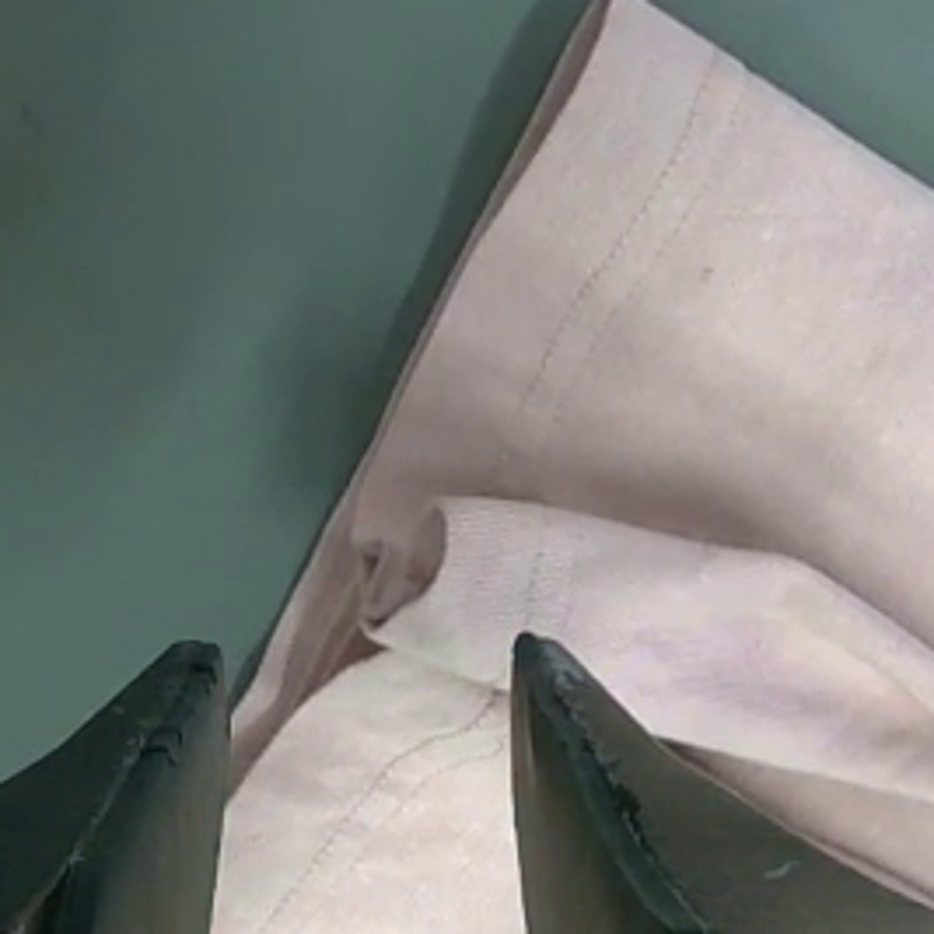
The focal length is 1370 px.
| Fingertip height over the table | 8.0 centimetres. |
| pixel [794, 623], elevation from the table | 2.5 centimetres. |
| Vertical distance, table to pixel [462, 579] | 4.2 centimetres. |
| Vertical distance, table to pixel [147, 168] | 0.0 centimetres. |
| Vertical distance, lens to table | 21.8 centimetres. |
